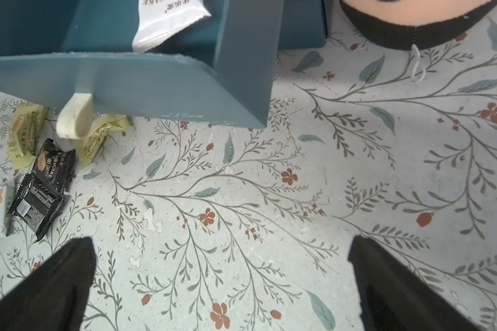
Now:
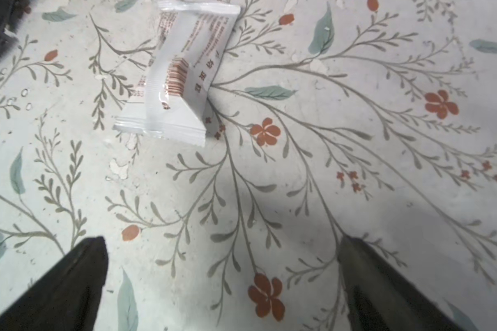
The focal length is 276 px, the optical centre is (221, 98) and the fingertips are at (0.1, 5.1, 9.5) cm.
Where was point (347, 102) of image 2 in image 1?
[245, 188]
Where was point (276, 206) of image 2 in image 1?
[218, 260]
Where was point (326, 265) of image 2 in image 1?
[246, 287]
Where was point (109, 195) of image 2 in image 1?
[131, 279]
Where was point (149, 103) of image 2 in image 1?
[146, 216]
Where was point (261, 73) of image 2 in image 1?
[201, 182]
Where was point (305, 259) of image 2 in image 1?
[236, 287]
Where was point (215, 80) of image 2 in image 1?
[179, 193]
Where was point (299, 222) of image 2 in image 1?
[230, 266]
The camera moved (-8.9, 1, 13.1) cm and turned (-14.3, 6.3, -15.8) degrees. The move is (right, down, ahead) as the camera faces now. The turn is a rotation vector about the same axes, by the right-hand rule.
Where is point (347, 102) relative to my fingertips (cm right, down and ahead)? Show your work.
Same point in image 1: (245, 188)
Lens distortion: small
Corrected for the turn = (245, 188) rotated by (14.3, -6.3, 15.8) degrees = (199, 116)
Parallax in x = 199 - 347 = -148 px
Pixels from centre = 199 - 221 = -22 px
Depth = (focal length * move right - pixels from centre * move ahead) / parallax = (276 * (-8.9) - (-22) * 13.1) / (-148) = (-2456.4 - (-288.2)) / (-148) = -2168.2 / (-148) = 14.6 cm
Right of the camera = (x - centre x) * depth / focal length = (347 - 221) * 14.6 / 276 = 6.7 cm
Down from the camera = (y - centre y) * depth / focal length = (102 - 98) * 14.6 / 276 = 0.2 cm
From the fingertips = (right, down, depth) - fingertips = (6.7, 0.2, 14.6) - (0.1, 5.1, 9.5) = (6.6, -4.9, 5.1) cm
If I closed now, would that point be between the fingertips? no
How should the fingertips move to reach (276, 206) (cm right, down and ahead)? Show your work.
Same point in image 1: (218, 260)
Lens distortion: small
Corrected for the turn = (218, 260) rotated by (14.3, -6.3, 15.8) degrees = (158, 170)
Parallax in x = 158 - 276 = -118 px
Pixels from centre = 158 - 221 = -63 px
Depth = (focal length * move right - pixels from centre * move ahead) / parallax = (276 * (-8.9) - (-63) * 13.1) / (-118) = (-2456.4 - (-825.3)) / (-118) = -1631.1 / (-118) = 13.8 cm
Right of the camera ~ 2.8 cm
Down from the camera ~ 5.1 cm
From the fingertips = (right, down, depth) - fingertips = (2.8, 5.1, 13.8) - (0.1, 5.1, 9.5) = (2.7, 0.0, 4.3) cm
If I closed now, would that point be between the fingertips? no
